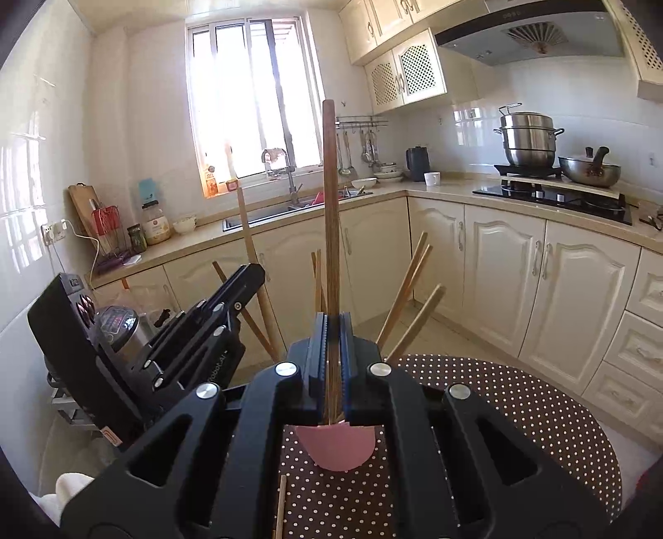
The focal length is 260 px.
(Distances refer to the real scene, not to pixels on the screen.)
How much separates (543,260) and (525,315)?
0.879 feet

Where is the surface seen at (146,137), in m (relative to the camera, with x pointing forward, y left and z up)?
(1.143, 1.147, 0.729)

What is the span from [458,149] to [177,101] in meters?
1.928

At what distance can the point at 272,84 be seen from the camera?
1.517 m

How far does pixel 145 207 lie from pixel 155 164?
280mm

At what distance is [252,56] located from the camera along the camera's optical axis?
4.518 ft

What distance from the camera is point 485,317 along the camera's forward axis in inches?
41.66

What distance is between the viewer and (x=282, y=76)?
5.084ft

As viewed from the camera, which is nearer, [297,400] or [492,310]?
[297,400]

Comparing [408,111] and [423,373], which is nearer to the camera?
[423,373]

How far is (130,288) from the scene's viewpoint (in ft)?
2.888

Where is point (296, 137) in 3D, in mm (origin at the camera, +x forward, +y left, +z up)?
(1728, 263, 867)

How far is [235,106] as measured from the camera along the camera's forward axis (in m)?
1.456

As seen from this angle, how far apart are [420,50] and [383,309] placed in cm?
163.8

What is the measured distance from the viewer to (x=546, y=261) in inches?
27.39

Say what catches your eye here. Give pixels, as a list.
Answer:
- dark chopstick (330, 207)
- dotted tablecloth (536, 408)

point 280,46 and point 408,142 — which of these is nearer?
point 280,46

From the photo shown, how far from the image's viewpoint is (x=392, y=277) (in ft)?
4.835
